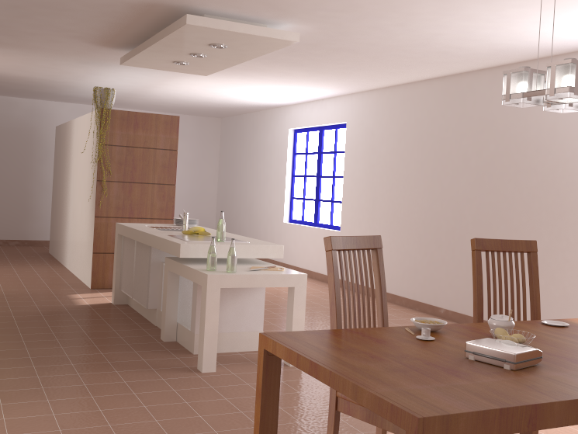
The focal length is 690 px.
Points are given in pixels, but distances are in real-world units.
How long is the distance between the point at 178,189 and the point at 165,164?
197 inches

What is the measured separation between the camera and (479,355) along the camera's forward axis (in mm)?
2130

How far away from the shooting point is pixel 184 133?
12.8m

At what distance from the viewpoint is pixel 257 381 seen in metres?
2.37

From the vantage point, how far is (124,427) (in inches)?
137

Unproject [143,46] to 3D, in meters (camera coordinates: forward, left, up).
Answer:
(5.94, 1.27, 1.48)

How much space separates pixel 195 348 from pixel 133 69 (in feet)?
13.3

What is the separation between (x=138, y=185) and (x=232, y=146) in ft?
16.1

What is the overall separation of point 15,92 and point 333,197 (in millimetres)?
5355

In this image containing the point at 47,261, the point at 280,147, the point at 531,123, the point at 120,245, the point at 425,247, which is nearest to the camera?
the point at 531,123

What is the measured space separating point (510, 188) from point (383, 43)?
5.92 ft

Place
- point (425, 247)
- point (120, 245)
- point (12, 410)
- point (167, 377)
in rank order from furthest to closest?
1. point (425, 247)
2. point (120, 245)
3. point (167, 377)
4. point (12, 410)

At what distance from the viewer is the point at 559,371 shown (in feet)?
6.80

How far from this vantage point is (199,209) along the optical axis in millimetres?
13068

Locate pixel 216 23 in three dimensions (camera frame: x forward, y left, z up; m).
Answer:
(4.92, 0.53, 1.40)

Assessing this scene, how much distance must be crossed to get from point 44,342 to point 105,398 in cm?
143

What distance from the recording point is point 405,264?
7.69 metres

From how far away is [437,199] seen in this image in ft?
23.7

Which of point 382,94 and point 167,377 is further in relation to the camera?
point 382,94

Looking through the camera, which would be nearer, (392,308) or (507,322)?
(507,322)

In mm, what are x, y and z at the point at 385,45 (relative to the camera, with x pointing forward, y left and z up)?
(5811, -819, 1460)

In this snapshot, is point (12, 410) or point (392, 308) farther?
point (392, 308)

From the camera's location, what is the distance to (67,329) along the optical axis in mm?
5583
